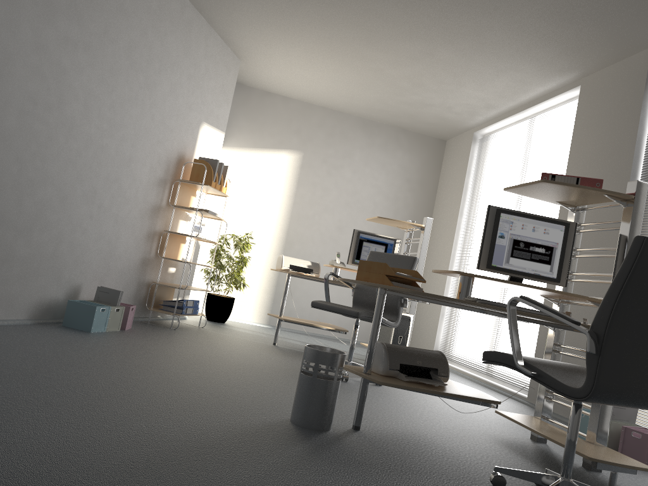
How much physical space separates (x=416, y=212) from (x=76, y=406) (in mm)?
6035

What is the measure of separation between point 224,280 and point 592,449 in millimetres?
4539

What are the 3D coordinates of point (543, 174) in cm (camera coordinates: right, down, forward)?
(125, -39, 319)

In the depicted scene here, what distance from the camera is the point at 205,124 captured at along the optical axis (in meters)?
5.89

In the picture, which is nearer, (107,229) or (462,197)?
(107,229)

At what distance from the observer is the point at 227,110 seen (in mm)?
6325

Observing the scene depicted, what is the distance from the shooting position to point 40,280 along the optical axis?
398 cm

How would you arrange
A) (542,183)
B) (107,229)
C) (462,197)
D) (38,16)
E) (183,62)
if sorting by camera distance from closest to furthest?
(542,183), (38,16), (107,229), (183,62), (462,197)

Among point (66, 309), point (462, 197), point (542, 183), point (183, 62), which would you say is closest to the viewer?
point (542, 183)

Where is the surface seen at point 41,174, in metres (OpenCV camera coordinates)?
(-1.92, -0.47, 3.81)

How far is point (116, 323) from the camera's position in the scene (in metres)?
4.37

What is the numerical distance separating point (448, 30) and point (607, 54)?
4.29 feet

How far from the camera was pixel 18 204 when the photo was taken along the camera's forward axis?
366cm

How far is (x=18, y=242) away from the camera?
12.2ft

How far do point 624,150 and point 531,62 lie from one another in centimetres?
119

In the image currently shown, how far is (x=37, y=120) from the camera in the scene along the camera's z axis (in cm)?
369

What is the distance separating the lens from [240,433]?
7.68ft

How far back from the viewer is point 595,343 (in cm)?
192

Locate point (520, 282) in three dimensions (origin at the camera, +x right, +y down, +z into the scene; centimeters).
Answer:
(114, 23, 327)

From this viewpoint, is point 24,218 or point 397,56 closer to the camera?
point 24,218

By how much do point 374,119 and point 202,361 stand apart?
4754 millimetres

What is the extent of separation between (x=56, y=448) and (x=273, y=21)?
4.44 m

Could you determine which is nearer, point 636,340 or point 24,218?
point 636,340
